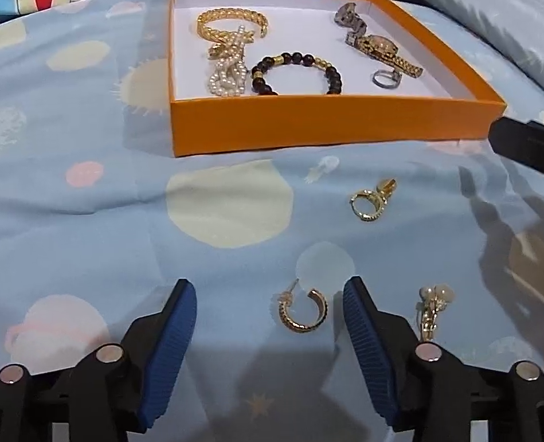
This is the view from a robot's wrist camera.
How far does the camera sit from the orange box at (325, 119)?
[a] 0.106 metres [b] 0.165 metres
b
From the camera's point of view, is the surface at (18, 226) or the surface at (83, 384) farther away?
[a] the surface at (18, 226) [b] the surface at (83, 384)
a
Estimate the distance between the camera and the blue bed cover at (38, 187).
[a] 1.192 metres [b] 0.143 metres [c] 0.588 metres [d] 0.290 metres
b
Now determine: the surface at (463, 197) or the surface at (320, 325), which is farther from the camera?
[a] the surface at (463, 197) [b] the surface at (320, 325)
a
